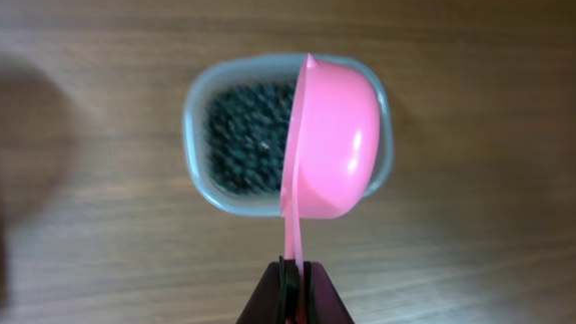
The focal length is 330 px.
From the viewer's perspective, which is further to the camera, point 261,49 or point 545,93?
point 545,93

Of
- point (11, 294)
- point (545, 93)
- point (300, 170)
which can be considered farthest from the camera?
point (545, 93)

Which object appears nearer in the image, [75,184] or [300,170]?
[300,170]

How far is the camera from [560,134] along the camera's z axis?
38.6 cm

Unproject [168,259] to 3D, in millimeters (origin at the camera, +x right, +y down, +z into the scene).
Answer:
(-108, 88, 298)

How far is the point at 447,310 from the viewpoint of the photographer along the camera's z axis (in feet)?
1.144

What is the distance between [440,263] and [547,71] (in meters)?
0.271

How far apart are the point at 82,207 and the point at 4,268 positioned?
0.075m

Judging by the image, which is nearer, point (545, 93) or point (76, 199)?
point (76, 199)

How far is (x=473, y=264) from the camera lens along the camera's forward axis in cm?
35.7

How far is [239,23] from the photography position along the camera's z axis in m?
0.318

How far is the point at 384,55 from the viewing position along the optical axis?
0.346 meters

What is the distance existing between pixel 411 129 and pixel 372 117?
0.262 meters

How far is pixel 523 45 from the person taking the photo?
1.247 feet

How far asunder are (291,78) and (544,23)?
0.350 meters

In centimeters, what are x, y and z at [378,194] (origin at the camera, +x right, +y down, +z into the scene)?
(9.5, 3.3, 33.8)

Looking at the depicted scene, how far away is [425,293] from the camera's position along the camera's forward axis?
0.344 meters

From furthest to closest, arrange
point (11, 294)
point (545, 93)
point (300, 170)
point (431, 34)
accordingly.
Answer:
1. point (545, 93)
2. point (431, 34)
3. point (11, 294)
4. point (300, 170)

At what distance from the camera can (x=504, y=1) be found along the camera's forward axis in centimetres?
37.7

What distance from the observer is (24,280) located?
0.277m

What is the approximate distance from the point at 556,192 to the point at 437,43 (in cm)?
23.2

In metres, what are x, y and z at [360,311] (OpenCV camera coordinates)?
(0.074, 0.153, 0.330)

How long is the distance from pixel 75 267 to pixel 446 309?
369 millimetres
